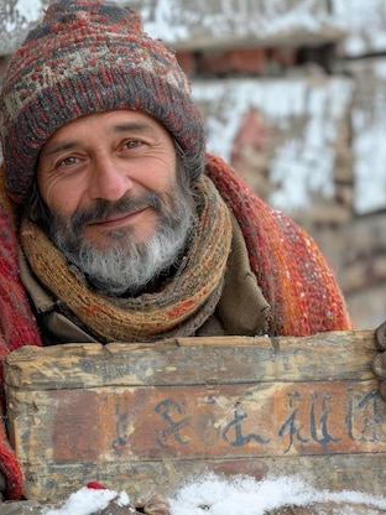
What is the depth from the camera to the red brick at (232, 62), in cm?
781.6
